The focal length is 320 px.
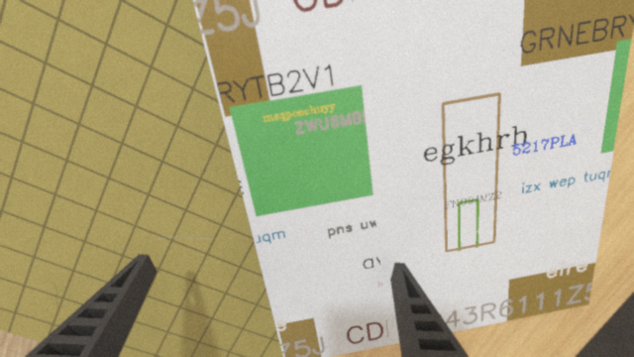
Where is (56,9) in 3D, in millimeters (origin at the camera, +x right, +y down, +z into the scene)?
(-106, -69, 131)

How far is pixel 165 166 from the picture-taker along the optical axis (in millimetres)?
156

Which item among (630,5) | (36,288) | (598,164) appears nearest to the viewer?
(630,5)

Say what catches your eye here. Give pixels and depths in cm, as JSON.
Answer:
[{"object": "book", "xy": [419, 154], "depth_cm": 13.0}]

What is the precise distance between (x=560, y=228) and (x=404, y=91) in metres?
0.100

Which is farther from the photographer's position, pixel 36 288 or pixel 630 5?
pixel 36 288

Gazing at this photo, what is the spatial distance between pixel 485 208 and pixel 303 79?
9.6 centimetres

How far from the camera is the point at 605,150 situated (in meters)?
0.137

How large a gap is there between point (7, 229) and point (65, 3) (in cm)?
11.2

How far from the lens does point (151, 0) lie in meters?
0.133

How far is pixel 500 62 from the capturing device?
4.76 inches

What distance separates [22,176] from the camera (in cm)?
15.1

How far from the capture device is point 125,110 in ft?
0.479

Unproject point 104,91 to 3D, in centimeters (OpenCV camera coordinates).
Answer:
(-9.4, -3.8, 14.3)

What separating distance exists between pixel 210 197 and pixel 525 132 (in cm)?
14.6

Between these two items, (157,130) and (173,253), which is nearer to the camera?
(157,130)

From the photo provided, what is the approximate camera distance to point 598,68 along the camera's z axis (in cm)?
12.5

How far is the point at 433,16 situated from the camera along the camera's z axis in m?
0.113
